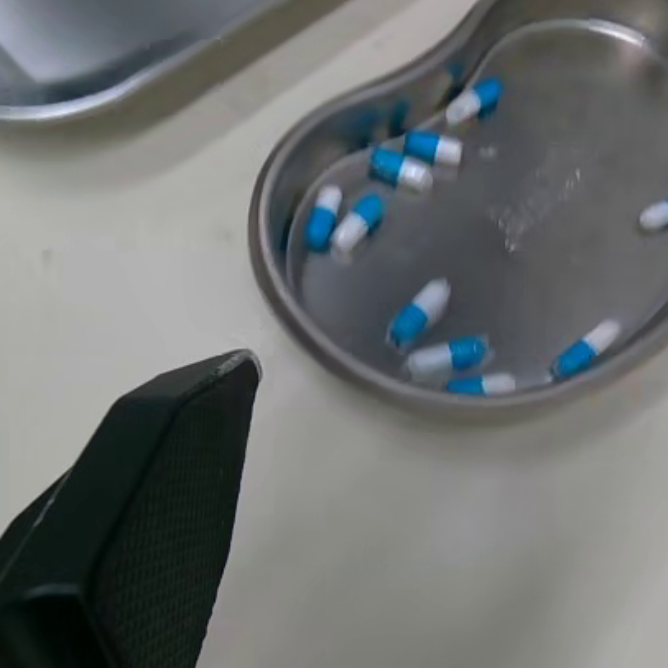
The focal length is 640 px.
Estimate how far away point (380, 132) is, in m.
0.199
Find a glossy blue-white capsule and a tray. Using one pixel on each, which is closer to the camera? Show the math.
Glossy blue-white capsule: pixel (440, 148), depth ≈ 19.8 cm
Tray: pixel (616, 66), depth ≈ 22.1 cm
Depths: 19.8 < 22.1
Closer to the camera: glossy blue-white capsule
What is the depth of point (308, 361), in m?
0.180
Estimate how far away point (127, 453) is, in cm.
6.5
